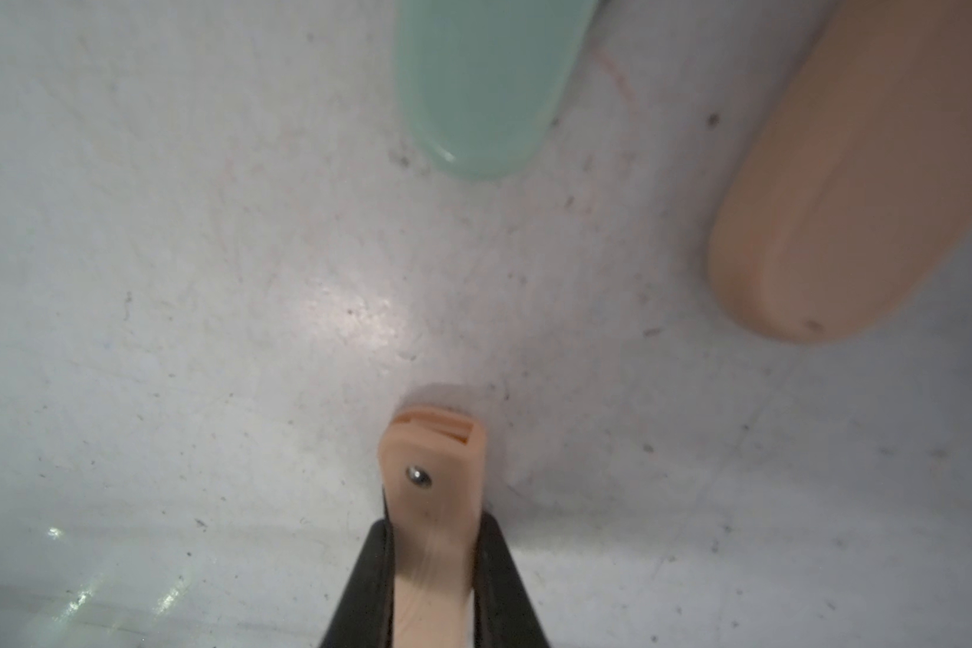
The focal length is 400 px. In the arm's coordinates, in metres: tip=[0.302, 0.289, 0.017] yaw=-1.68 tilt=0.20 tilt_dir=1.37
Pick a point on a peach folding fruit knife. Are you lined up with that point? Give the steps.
Peach folding fruit knife: at (432, 513)
Spot straight below the gripper: (436, 541)
Offset right in the image ≈ 0.000 m
Offset up in the image ≈ 0.017 m
Image right, in the arm's axes = (cos(yaw), sin(yaw)) = (cos(-1.68), sin(-1.68)) = (-0.109, -0.994)
Image up, in the arm's axes = (-sin(yaw), cos(yaw)) = (0.994, -0.109)
Move = offset right × image right + offset up × image up = 0.000 × (-0.109, -0.994) + 0.017 × (0.994, -0.109) = (0.017, -0.002) m
New position = tip + move = (0.302, 0.289) + (0.017, -0.002) = (0.319, 0.287) m
Distance to move = √(0.017² + (-0.002)²) = 0.017 m
Lined up (within 0.02 m)? 0.017 < 0.02, so yes
